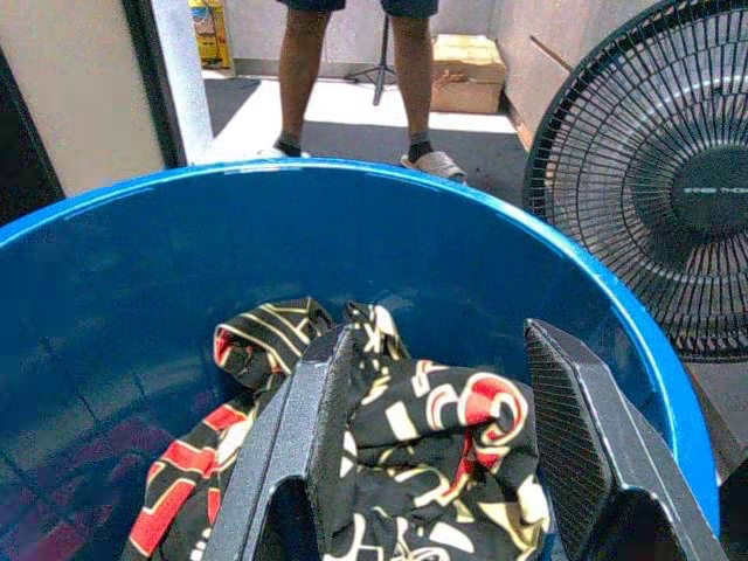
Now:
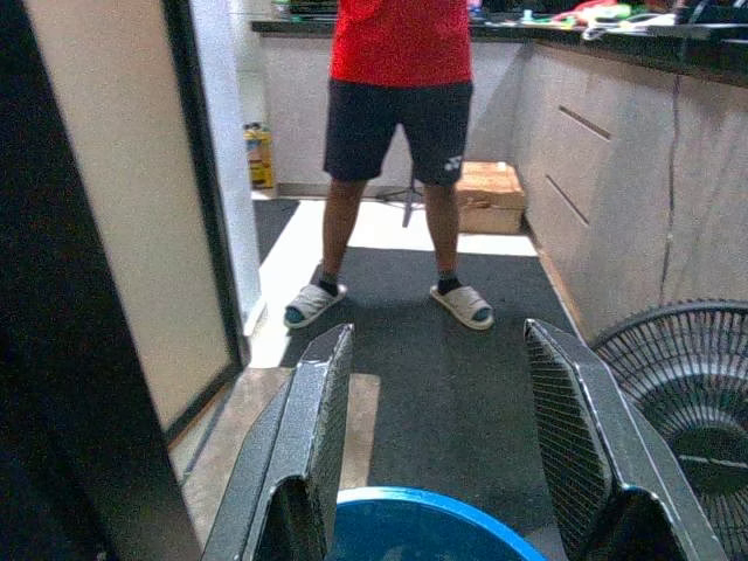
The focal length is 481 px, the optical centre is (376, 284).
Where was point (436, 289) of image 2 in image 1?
[407, 158]
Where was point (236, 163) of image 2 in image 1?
out of view
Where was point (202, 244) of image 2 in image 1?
[131, 61]
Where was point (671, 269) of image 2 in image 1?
hidden
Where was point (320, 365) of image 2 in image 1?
on the gripper
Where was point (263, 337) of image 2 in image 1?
hidden
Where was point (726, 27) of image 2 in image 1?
out of view
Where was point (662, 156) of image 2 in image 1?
out of view
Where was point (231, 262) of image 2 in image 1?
[170, 94]
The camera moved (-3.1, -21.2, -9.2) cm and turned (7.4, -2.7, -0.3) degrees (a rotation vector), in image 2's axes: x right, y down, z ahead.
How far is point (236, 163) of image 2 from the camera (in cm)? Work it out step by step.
In image 1: out of view, so can't triangulate
Depth by eye ≈ 114.7 cm
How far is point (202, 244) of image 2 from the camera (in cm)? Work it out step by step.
In image 1: (131, 61)
Lens distortion: small
Corrected for the turn = (131, 61) rotated by (-7.4, 2.7, 0.3) degrees = (171, 135)
Shift in y = 135 - 244 = -109 px
Pixels from centre = 135 - 284 = -149 px
Depth = (focal length · move down - pixels from centre · move ahead) / shift = (481 · (-21.2) - (-149) · (-9.2)) / (-109) = (-10197.2 - 1370.8) / (-109) = -11568 / (-109) = 106.1 cm
